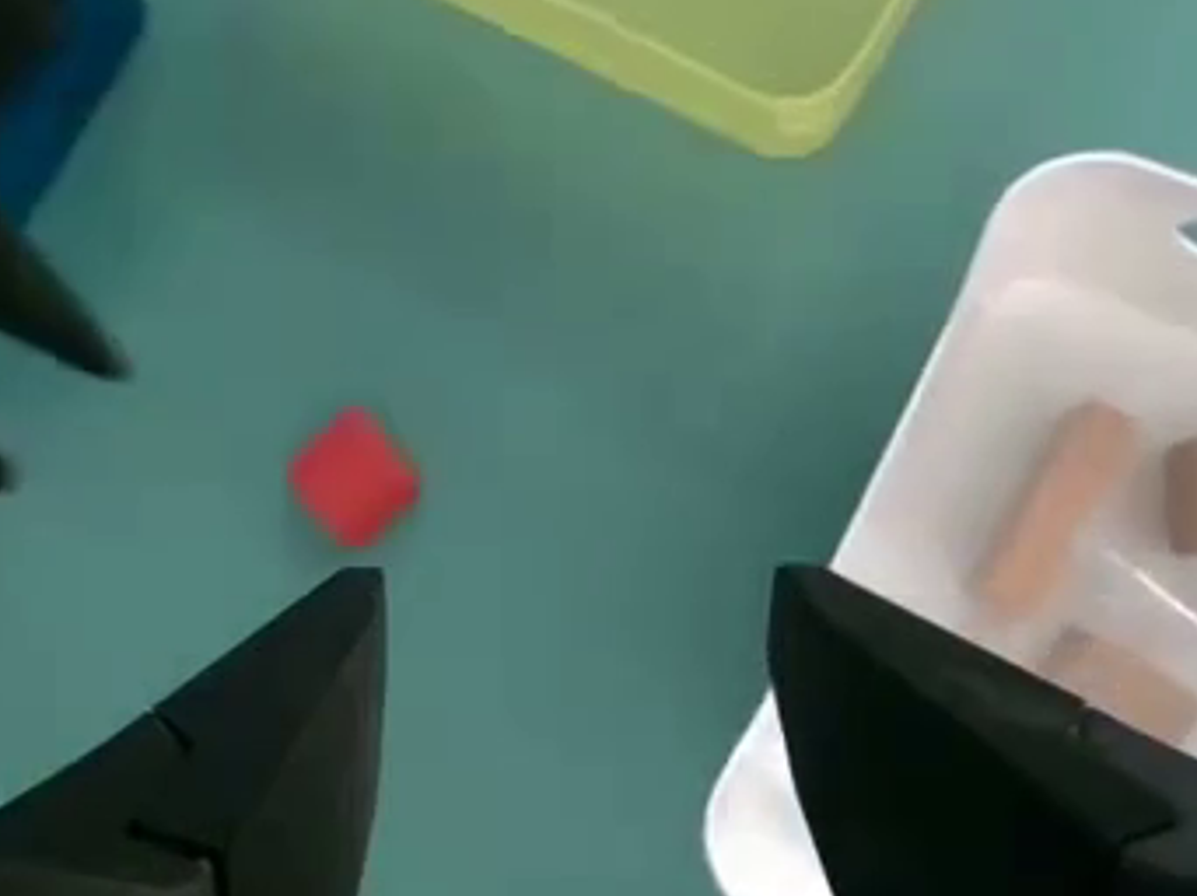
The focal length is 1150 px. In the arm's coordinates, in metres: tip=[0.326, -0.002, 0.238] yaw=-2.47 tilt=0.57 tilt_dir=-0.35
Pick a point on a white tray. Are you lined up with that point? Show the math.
White tray: pixel (922, 512)
Going straight down, the gripper lands at: (798, 594)
Offset right in the image ≈ 0.036 m
Offset up in the image ≈ 0.024 m
Image right, in the arm's axes = (cos(yaw), sin(yaw)) = (cos(-2.47), sin(-2.47)) = (-0.783, -0.622)
Image up, in the arm's axes = (-sin(yaw), cos(yaw)) = (0.622, -0.783)
Move = offset right × image right + offset up × image up = 0.036 × (-0.783, -0.622) + 0.024 × (0.622, -0.783) = (-0.013, -0.041) m
New position = tip + move = (0.326, -0.002) + (-0.013, -0.041) = (0.313, -0.043) m
Distance to move = √((-0.013)² + (-0.041)²) = 0.043 m
Lined up (within 0.02 m)? 0.043 ≥ 0.02, so no
